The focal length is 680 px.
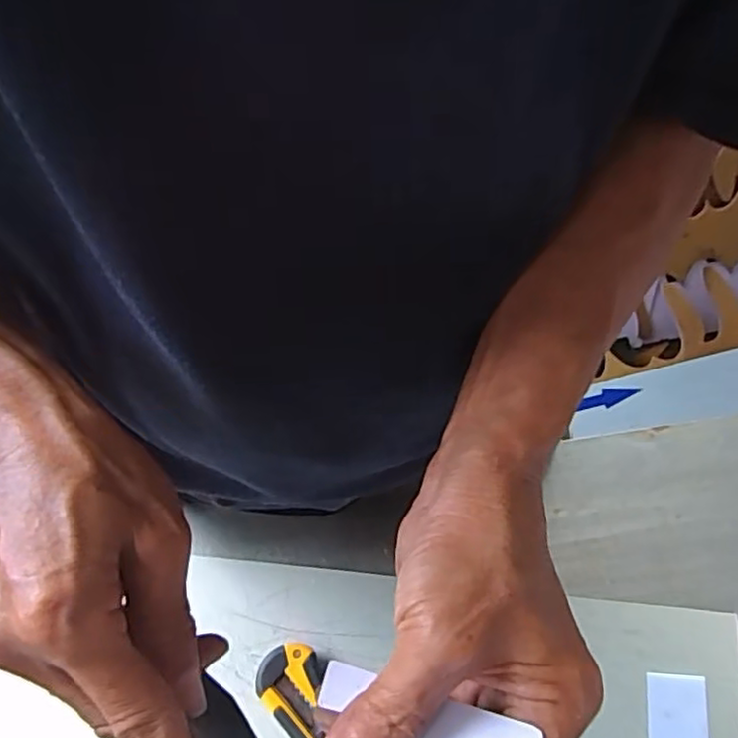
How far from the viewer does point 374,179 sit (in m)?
0.255

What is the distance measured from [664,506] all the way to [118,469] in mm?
386

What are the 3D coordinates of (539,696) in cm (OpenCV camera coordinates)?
(5.7, 10.8, 20.4)

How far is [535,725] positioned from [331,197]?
0.195m

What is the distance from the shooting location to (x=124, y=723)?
20.0cm

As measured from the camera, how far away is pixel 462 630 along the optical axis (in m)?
0.196

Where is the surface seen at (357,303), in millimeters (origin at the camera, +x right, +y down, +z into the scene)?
(-4, -23, 283)

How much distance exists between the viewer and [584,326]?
0.899 feet

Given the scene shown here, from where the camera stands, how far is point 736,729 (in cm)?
38.9

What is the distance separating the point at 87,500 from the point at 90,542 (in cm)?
1.4

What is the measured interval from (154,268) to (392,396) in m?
0.114

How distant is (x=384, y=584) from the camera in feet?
1.467

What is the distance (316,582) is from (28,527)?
0.265m

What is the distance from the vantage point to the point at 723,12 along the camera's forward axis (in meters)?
0.244

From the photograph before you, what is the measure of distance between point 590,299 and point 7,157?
21.6 centimetres

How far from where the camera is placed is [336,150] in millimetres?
240

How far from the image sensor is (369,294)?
11.11 inches

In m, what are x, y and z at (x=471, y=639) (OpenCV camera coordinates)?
(0.032, 0.084, 0.195)
